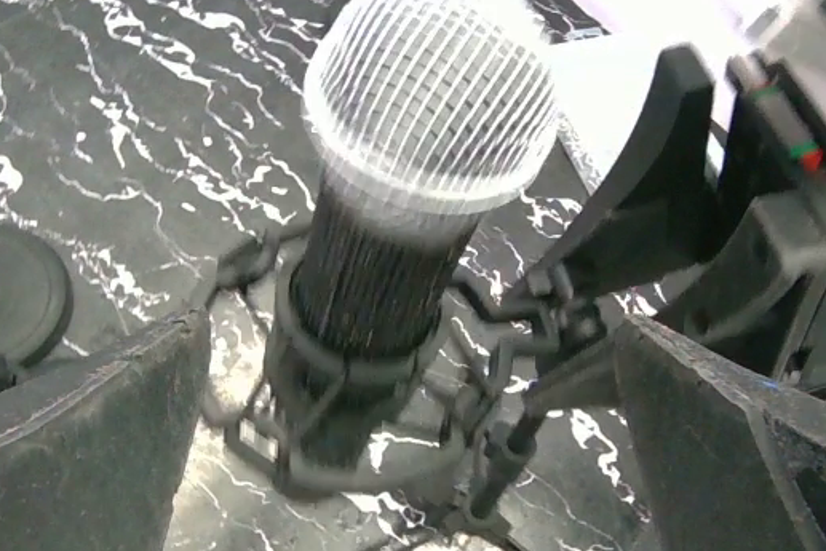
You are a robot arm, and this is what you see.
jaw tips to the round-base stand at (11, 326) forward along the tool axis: 150 millimeters.
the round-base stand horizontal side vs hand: Left.
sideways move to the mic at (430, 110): Right by 4 millimeters.
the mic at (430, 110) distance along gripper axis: 16 millimeters.
